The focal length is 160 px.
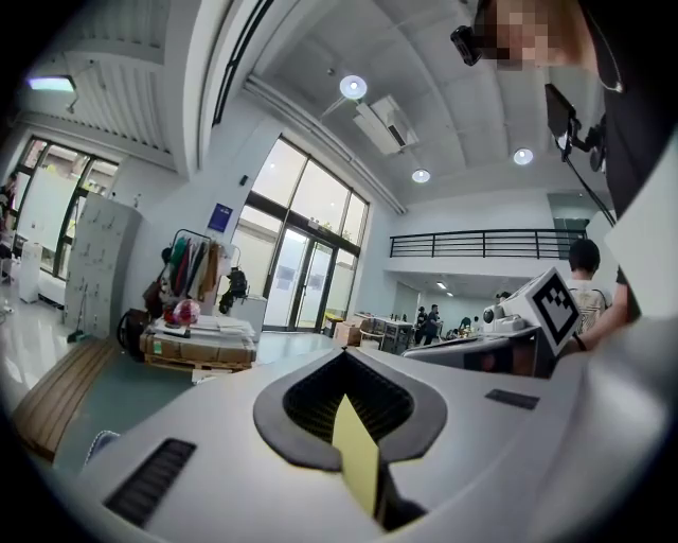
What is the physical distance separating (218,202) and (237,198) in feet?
1.158

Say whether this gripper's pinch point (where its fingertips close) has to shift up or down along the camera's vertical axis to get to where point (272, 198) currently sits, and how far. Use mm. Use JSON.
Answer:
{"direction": "up", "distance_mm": 1624}

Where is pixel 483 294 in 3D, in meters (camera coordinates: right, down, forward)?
(5.647, 0.948, 5.134)

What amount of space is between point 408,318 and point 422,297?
1.160 meters

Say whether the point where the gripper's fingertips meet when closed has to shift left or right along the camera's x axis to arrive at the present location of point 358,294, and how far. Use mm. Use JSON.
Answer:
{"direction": "right", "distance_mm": 509}

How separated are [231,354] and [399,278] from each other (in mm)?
6005

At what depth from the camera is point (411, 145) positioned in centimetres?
398.8

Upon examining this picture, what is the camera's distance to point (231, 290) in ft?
7.096

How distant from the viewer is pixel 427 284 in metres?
6.229

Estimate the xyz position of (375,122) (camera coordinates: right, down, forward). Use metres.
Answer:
(0.777, -3.376, 2.855)

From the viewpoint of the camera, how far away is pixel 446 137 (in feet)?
10.808

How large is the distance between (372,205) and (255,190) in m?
3.792

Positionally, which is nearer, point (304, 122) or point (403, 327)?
point (304, 122)

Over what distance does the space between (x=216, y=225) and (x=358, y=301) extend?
4.023 meters

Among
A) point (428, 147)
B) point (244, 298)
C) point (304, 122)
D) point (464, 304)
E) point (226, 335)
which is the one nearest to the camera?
point (226, 335)

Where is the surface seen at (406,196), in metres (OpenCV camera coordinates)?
(2.614, -2.980, 5.904)

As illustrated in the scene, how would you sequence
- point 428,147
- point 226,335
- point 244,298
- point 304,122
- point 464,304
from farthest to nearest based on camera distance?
point 464,304, point 428,147, point 304,122, point 244,298, point 226,335

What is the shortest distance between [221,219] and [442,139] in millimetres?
5857

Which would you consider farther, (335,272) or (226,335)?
(335,272)

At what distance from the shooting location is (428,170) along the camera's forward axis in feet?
15.424

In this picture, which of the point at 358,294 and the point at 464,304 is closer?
the point at 358,294

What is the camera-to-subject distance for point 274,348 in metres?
2.519

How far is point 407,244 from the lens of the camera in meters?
5.477

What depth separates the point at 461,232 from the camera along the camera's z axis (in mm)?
4323

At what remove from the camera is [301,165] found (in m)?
3.632

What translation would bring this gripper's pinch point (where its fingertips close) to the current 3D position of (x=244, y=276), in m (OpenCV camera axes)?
(-1.538, 0.038, 2.198)

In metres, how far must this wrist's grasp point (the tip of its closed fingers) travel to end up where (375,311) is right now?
5.580
